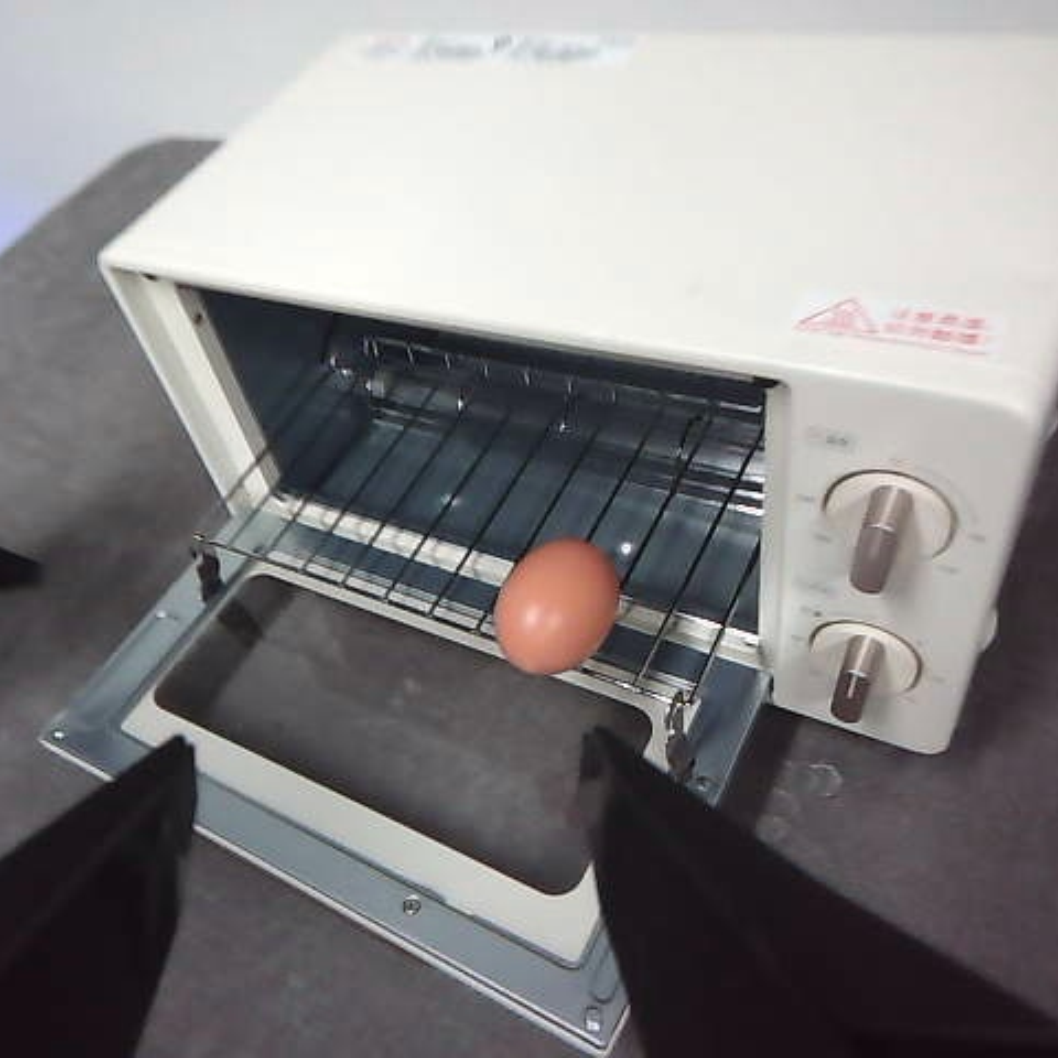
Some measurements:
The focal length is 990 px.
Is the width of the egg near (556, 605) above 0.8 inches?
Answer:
yep
